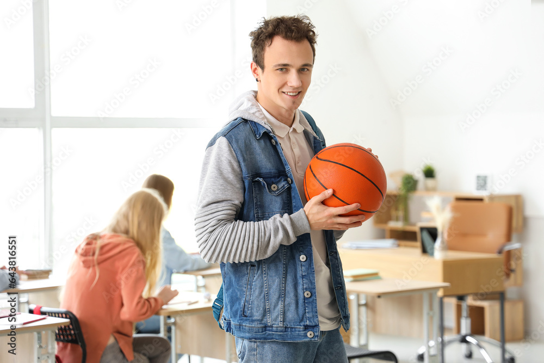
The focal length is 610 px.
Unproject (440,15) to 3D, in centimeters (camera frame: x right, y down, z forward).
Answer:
(156, -153, 564)

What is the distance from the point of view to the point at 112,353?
2.86 meters

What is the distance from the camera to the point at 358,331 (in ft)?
13.4

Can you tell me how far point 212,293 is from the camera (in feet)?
15.1

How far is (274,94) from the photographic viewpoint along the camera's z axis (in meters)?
1.69

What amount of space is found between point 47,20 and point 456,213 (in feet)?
12.8

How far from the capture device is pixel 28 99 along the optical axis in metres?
5.11

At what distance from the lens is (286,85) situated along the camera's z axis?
1.67 m

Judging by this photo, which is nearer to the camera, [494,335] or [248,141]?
[248,141]

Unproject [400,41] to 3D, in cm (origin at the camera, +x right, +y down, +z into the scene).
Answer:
(130, -142, 618)

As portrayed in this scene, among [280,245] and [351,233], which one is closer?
[280,245]

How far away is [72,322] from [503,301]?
3.20 m

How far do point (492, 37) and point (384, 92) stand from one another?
1.53 m

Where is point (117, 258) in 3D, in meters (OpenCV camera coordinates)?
(-0.74, 0.37, 2.92)

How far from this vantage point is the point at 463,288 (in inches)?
178

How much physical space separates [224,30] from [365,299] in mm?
3208

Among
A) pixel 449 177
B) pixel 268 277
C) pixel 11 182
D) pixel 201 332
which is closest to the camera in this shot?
pixel 268 277

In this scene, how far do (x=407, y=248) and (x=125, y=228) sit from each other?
310cm

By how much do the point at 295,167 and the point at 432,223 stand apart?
376 cm

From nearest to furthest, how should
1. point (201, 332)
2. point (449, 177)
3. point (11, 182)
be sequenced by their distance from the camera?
1. point (201, 332)
2. point (11, 182)
3. point (449, 177)

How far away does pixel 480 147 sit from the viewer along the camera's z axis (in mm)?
5984

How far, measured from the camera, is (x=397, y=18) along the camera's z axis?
600 centimetres
